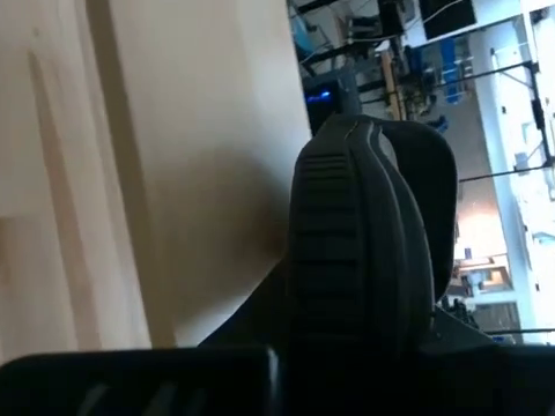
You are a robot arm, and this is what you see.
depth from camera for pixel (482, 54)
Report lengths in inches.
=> 169.4 in
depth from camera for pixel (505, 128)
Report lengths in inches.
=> 158.6 in
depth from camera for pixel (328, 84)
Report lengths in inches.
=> 112.7 in
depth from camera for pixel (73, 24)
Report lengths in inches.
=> 11.8 in
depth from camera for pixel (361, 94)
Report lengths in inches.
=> 130.3 in
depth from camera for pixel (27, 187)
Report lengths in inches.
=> 9.7 in
